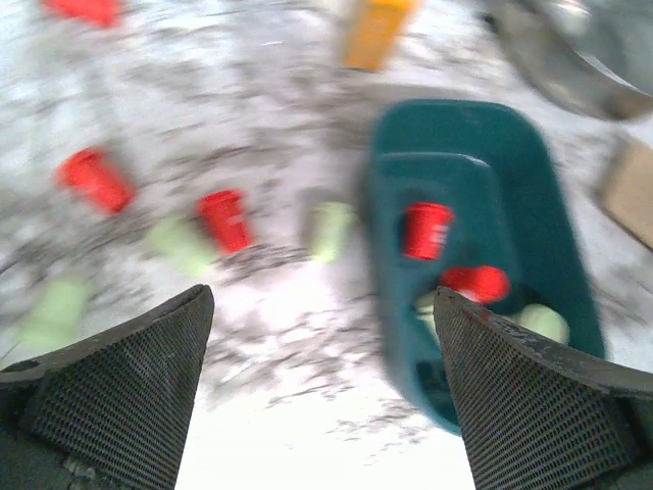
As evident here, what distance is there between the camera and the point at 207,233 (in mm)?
305

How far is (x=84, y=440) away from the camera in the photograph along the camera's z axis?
2.91 inches

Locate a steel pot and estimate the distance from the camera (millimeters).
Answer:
(571,52), 358 millimeters

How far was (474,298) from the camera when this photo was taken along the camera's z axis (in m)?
0.309

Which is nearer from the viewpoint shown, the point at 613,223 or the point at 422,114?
the point at 422,114

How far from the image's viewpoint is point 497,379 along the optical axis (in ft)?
0.297

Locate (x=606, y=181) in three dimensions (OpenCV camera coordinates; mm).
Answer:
(301, -70, 425)

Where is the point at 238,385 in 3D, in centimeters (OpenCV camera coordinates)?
(-6.3, 9.9, 28.4)

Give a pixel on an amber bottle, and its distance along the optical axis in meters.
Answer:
(377, 31), 0.334 meters

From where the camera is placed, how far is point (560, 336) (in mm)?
309

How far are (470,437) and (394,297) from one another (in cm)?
15.2

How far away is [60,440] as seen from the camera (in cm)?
6.8

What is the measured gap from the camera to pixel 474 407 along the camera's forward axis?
0.105 metres

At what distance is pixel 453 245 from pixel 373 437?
17.2 centimetres

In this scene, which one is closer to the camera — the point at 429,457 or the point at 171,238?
the point at 171,238

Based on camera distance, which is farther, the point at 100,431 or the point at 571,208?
the point at 571,208

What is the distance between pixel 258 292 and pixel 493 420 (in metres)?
0.230

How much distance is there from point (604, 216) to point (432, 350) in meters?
0.250

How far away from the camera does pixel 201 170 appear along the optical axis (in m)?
0.321
